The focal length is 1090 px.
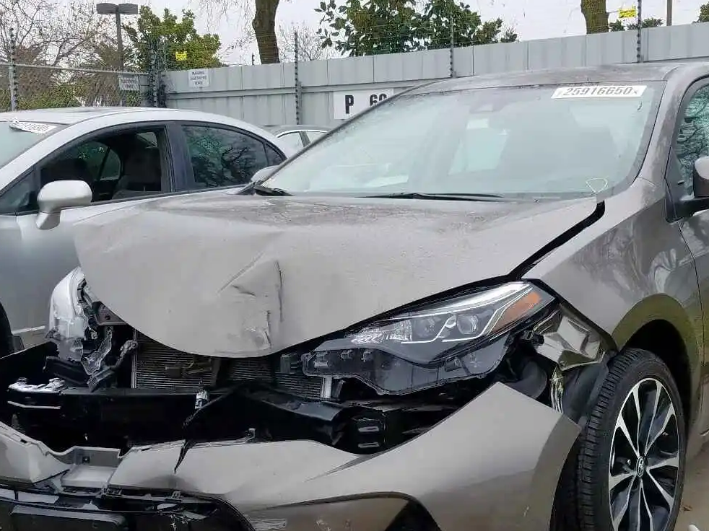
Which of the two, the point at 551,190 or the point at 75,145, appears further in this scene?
the point at 75,145

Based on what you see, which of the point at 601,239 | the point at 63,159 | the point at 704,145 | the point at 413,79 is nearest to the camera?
the point at 601,239

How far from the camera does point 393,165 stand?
4.08 meters

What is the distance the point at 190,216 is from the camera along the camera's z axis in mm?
3355

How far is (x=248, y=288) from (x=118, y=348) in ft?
1.51

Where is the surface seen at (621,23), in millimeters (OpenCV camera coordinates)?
(8849, -8015, 36285)

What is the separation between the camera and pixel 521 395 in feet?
8.67

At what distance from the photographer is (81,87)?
1892 cm

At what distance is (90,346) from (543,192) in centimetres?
150

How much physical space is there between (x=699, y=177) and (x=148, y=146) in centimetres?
366

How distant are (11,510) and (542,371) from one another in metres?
1.39

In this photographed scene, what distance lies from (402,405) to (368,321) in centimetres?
23

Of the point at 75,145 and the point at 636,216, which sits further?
the point at 75,145

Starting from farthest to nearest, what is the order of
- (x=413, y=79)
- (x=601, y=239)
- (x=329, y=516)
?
1. (x=413, y=79)
2. (x=601, y=239)
3. (x=329, y=516)

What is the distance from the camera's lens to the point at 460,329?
8.81 feet

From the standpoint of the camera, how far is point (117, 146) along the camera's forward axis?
20.2 ft

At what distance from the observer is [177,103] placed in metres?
20.5

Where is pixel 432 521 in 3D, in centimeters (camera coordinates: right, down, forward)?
(18, 59, 248)

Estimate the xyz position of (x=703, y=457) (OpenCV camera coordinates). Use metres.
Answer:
(1.47, 0.80, 4.48)

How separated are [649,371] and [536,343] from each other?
22.9 inches

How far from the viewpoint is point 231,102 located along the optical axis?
19.6 m

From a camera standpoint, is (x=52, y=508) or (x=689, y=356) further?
(x=689, y=356)

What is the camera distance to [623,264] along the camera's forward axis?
3106 millimetres
